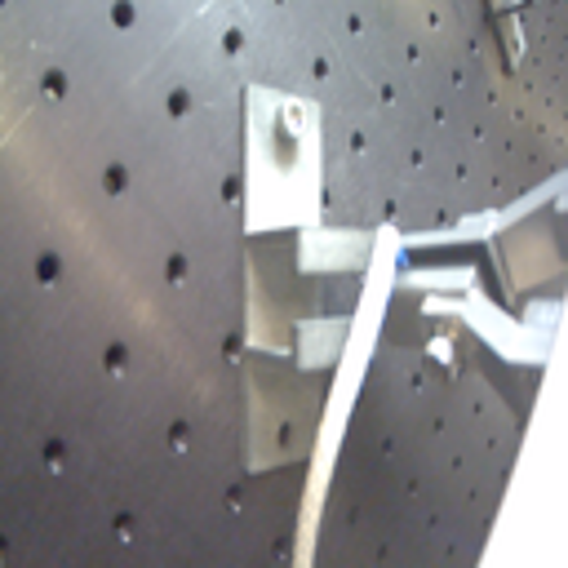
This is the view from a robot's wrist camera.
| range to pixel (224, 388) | 0.129 meters |
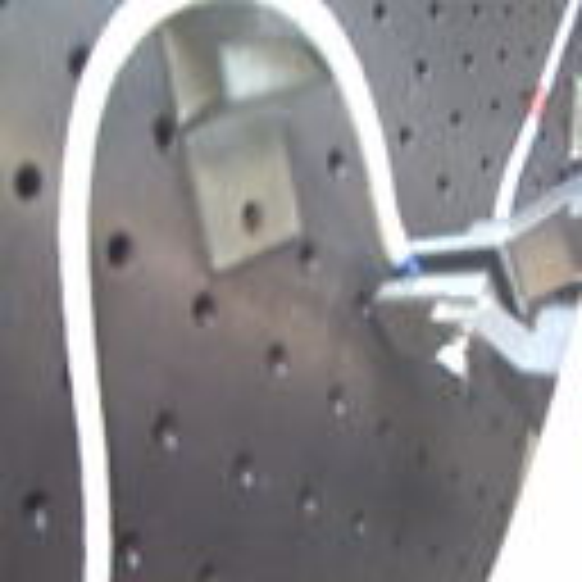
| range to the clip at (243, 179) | 0.118 meters |
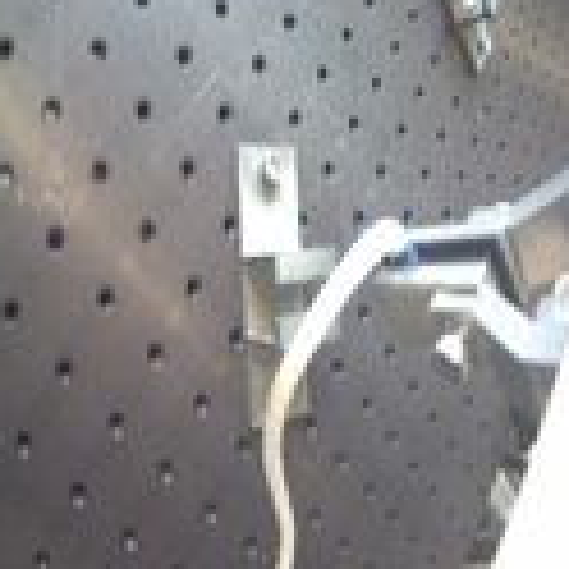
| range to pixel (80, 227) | 0.154 meters |
